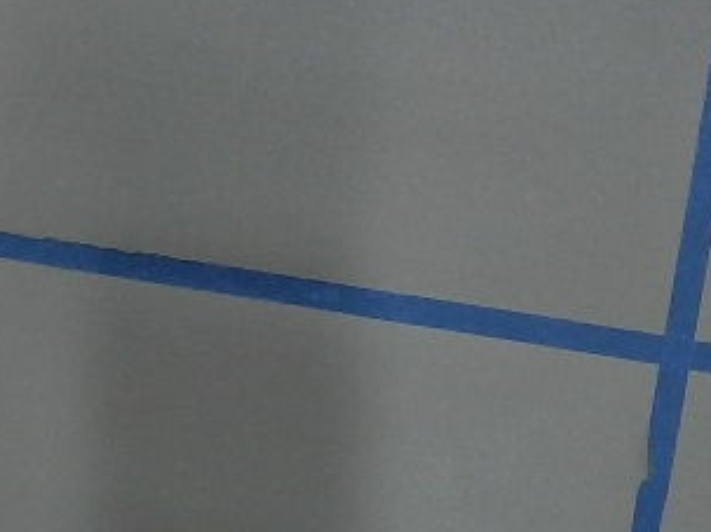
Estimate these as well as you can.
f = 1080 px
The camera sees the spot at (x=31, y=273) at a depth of 381 mm.
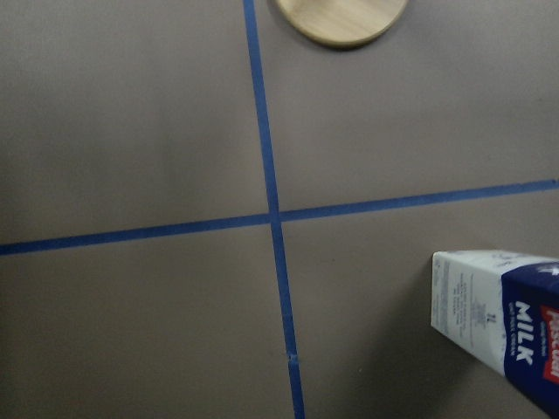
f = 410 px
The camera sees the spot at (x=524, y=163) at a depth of 367 mm.
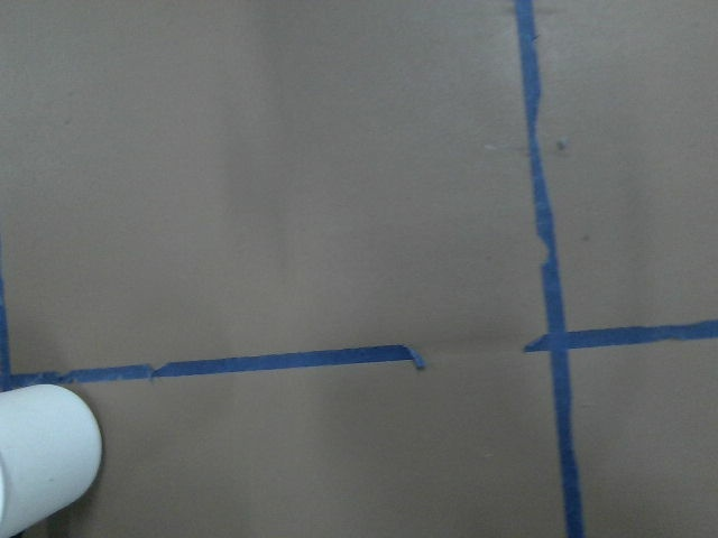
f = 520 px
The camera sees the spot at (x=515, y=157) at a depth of 309 mm.
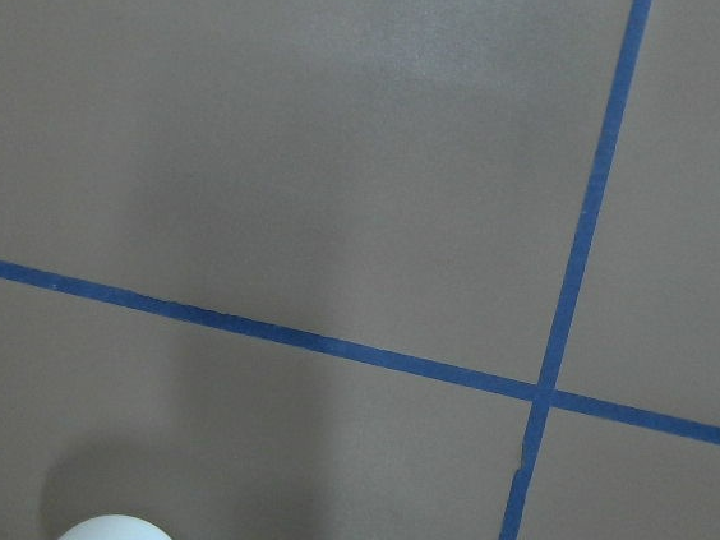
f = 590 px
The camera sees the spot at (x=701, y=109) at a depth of 330 mm.
